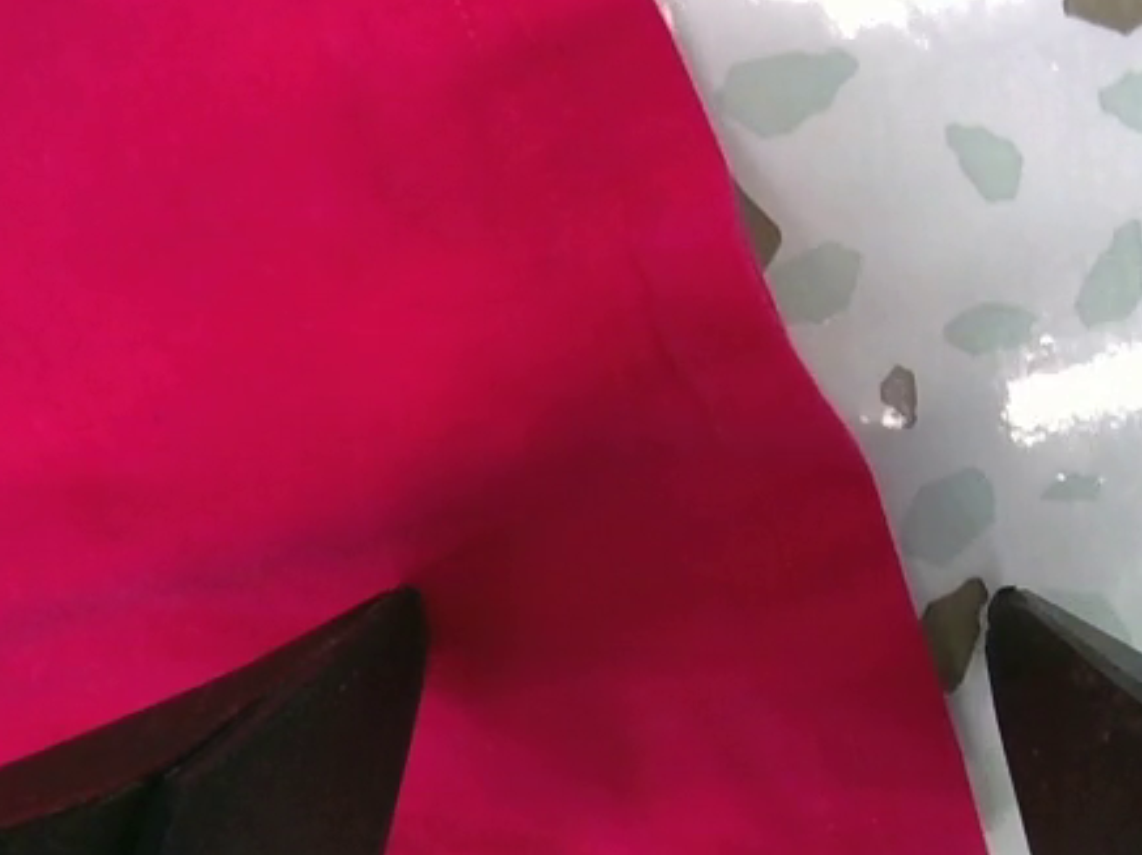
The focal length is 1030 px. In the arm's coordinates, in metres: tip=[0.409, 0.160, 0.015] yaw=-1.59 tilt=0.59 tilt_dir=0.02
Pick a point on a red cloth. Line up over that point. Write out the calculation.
Red cloth: at (307, 270)
Spot straight below the gripper: (703, 618)
Offset right in the picture ≈ -0.051 m
Offset up in the picture ≈ 0.050 m
Picture right, in the arm's axes = (cos(yaw), sin(yaw)) = (cos(-1.59), sin(-1.59)) = (-0.019, -1.000)
Picture up, in the arm's axes = (-sin(yaw), cos(yaw)) = (1.000, -0.019)
Move = offset right × picture right + offset up × picture up = -0.051 × (-0.019, -1.000) + 0.050 × (1.000, -0.019) = (0.051, 0.050) m
Goal = tip + move = (0.409, 0.160) + (0.051, 0.050) = (0.460, 0.210) m
Length of the move = √(0.051² + 0.050²) = 0.071 m
Lined up before moving (within 0.02 m)? 0.071 ≥ 0.02, so no
